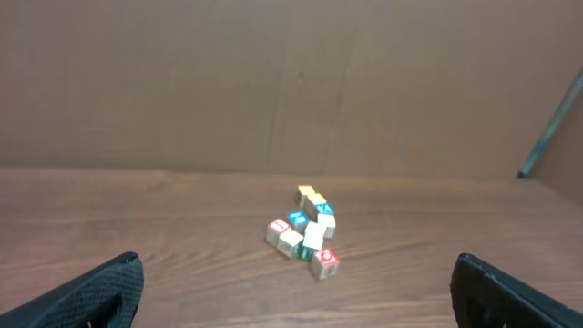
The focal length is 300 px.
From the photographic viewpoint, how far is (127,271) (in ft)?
0.28

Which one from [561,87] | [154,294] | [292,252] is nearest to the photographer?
[154,294]

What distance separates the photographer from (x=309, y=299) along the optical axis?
1.337ft

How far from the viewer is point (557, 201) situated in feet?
2.68

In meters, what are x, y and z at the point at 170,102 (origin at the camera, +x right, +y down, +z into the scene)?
(-0.247, -0.126, 0.596)

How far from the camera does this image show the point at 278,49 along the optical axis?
1.944 ft

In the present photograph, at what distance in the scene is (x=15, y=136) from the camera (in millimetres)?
564

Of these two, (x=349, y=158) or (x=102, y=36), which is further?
(x=349, y=158)

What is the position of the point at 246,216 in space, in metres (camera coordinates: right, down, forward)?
(-0.086, 0.095, 0.549)

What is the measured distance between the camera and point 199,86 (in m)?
0.59

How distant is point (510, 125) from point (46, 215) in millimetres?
1080

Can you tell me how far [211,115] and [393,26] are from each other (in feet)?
1.41

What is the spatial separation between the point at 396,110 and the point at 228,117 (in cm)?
40.1

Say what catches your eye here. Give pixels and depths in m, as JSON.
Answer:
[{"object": "brown cardboard wall", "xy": [272, 82], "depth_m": 0.621}]

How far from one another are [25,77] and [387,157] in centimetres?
78.0

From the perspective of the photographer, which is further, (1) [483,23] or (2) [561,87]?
(2) [561,87]

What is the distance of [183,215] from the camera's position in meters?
0.52

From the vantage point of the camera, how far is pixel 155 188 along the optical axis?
580 mm
